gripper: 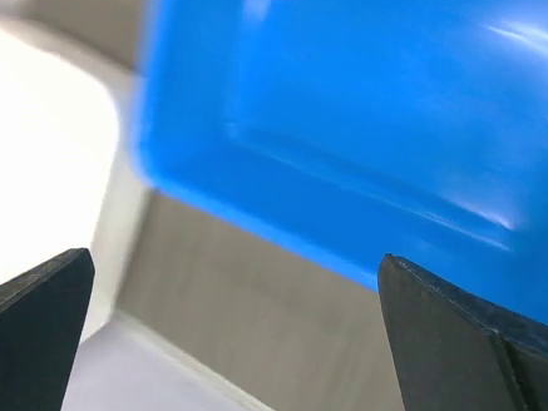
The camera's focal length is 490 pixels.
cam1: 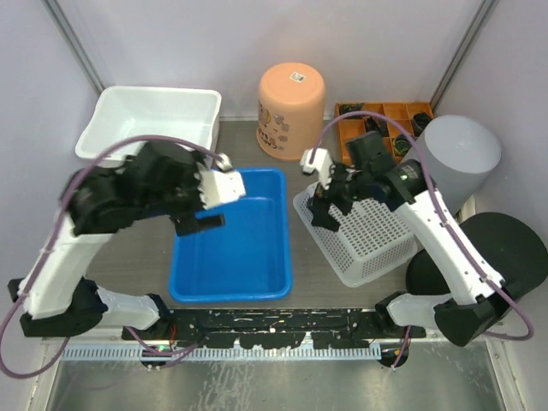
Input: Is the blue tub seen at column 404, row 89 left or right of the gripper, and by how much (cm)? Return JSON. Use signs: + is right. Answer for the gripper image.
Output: {"right_cm": 15.4}
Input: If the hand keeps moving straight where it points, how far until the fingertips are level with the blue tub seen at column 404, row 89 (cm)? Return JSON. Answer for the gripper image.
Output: {"result_cm": 29.2}
